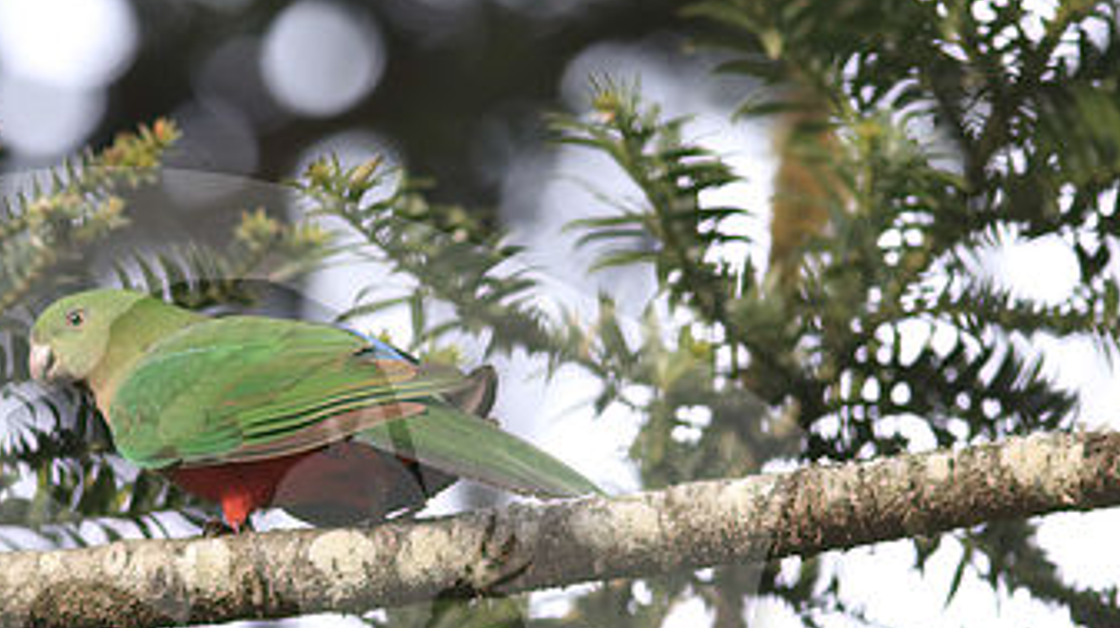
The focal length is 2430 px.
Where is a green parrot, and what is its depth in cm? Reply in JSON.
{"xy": [284, 410], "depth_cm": 161.1}
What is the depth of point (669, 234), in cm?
169.6
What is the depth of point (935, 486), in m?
1.47
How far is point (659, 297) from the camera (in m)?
1.72
